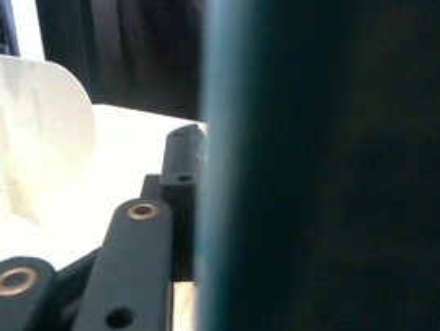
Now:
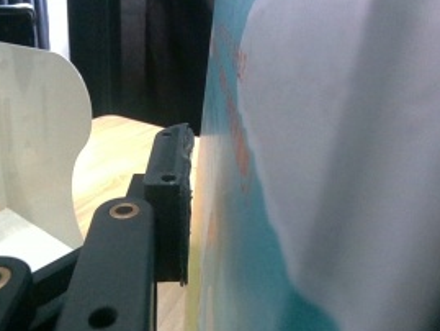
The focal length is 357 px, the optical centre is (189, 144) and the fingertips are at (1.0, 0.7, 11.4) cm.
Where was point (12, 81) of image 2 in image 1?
[4, 90]
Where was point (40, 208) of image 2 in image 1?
[45, 211]
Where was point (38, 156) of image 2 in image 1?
[39, 161]
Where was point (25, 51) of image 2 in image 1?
[14, 60]
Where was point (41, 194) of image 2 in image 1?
[46, 197]
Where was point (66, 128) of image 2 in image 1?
[67, 133]
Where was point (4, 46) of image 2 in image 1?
out of view
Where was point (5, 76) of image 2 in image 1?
out of view
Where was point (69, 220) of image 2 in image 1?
[78, 220]
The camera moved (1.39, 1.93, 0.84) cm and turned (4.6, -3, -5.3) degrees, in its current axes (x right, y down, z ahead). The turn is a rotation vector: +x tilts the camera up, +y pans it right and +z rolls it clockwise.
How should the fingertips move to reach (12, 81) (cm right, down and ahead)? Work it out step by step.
In image 1: (4, 90)
Lens distortion: small
With the camera's turn undone = (4, 90) rotated by (-4.6, 3, 5.3) degrees = (33, 105)
Disparity in y = 105 - 81 = 24 px
Pixels from centre = 105 - 144 = -39 px
Depth = (focal length * move down - pixels from centre * move ahead) / disparity = (357 * 1.93 - (-39) * 0.84) / 24 = (689.01 - (-32.76)) / 24 = 721.77 / 24 = 30.1 cm
Right of the camera ~ -15.1 cm
Down from the camera ~ -5.4 cm
From the fingertips = (right, down, depth) - fingertips = (-15.1, -5.4, 30.1) - (1.0, 0.7, 11.4) = (-16.1, -6.1, 18.7) cm
Would closing now pinch that exact spot? no
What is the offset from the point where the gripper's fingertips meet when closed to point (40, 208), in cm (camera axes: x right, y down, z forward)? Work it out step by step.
In image 1: (45, 211)
Lens distortion: small
With the camera's turn undone = (45, 211) rotated by (-4.6, 3, 5.3) degrees = (57, 227)
Disparity in y = 227 - 208 = 19 px
Pixels from centre = 227 - 144 = 83 px
Depth = (focal length * move down - pixels from centre * move ahead) / disparity = (357 * 1.93 - 83 * 0.84) / 19 = (689.01 - 69.72) / 19 = 619.29 / 19 = 32.6 cm
Right of the camera ~ -13.8 cm
Down from the camera ~ 5.9 cm
From the fingertips = (right, down, depth) - fingertips = (-13.8, 5.9, 32.6) - (1.0, 0.7, 11.4) = (-14.8, 5.2, 21.2) cm
Would closing now pinch that exact spot? no
